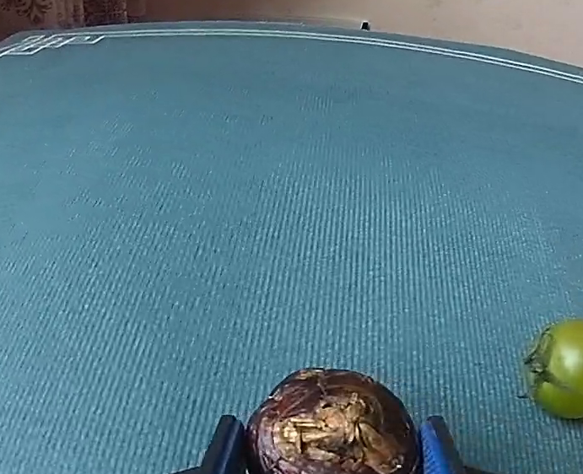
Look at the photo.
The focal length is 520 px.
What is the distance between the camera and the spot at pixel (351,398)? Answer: roughly 4.4in
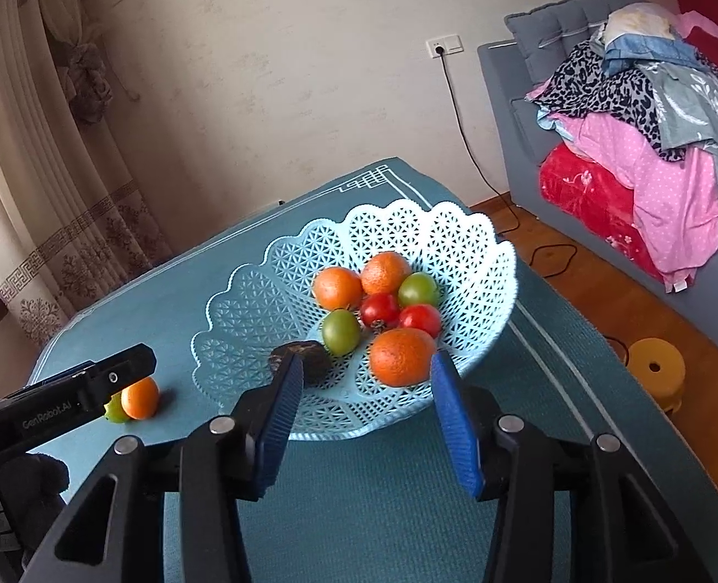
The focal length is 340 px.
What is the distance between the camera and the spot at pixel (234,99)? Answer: roughly 47.6in
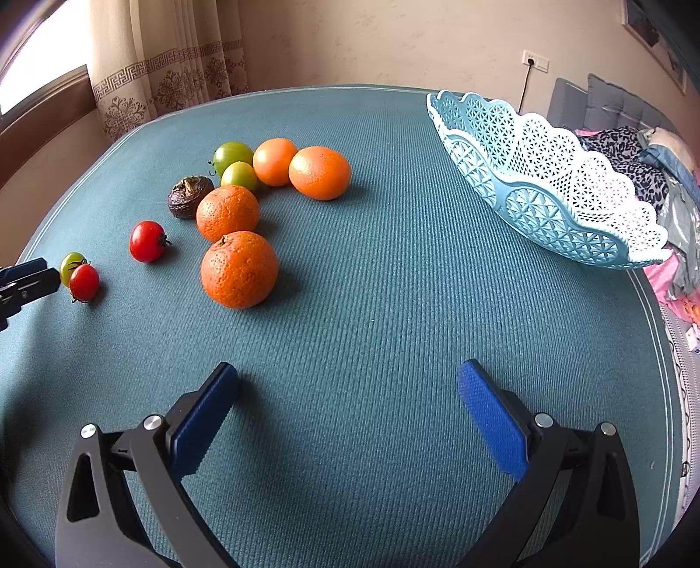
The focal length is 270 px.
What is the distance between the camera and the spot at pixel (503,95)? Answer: roughly 39.6in
